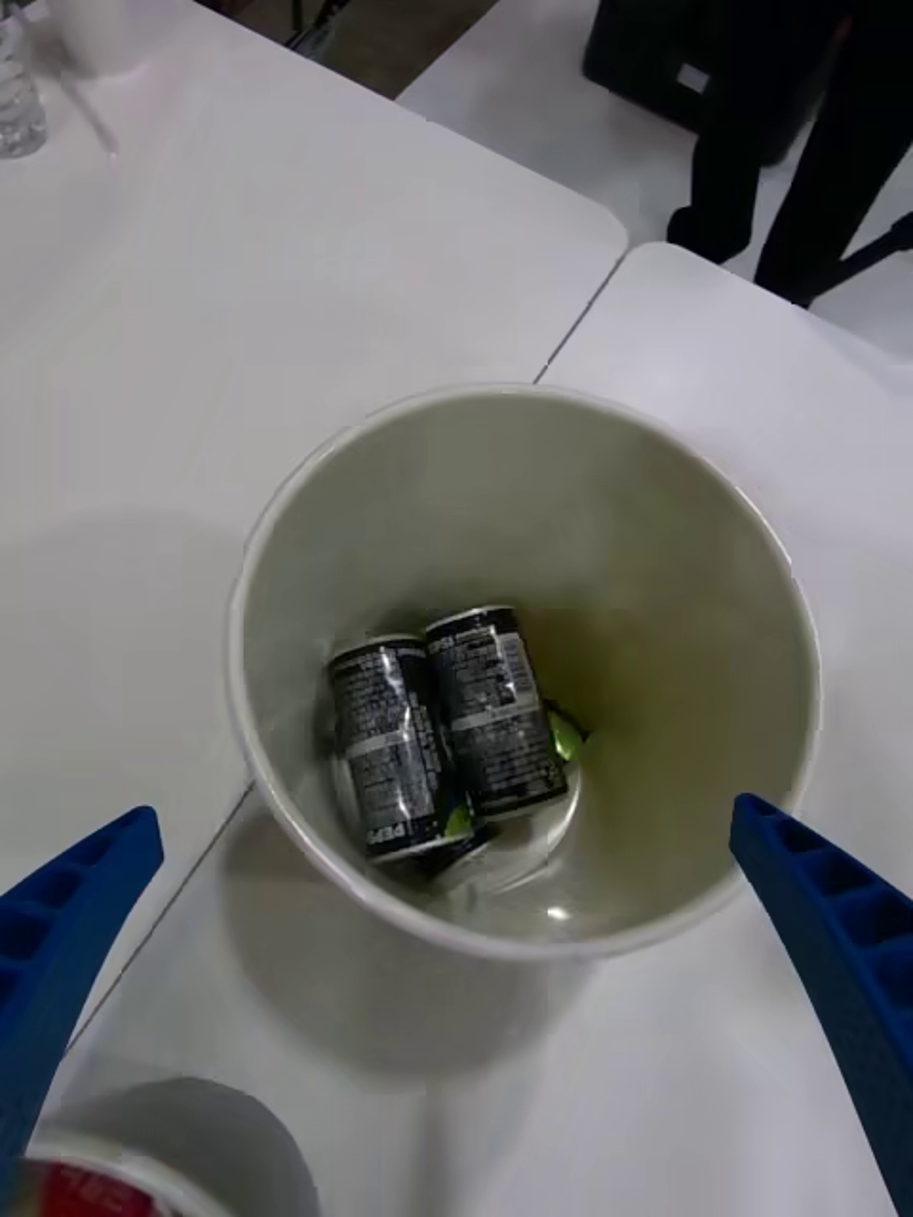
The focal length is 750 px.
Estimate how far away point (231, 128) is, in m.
0.662
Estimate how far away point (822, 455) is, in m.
0.592
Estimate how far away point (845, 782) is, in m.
0.488
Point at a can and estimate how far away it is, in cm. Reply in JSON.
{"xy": [503, 742], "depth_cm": 33.8}
